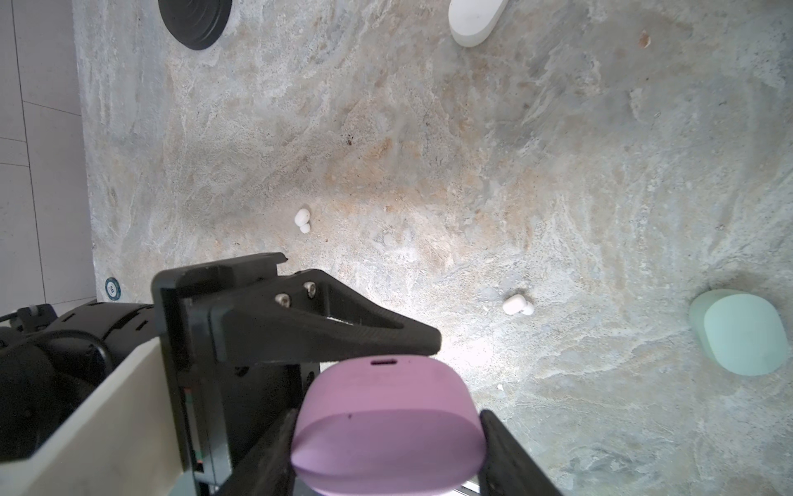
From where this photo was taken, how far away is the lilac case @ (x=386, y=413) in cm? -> 7.6
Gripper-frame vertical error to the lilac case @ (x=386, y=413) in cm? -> up: 2.0
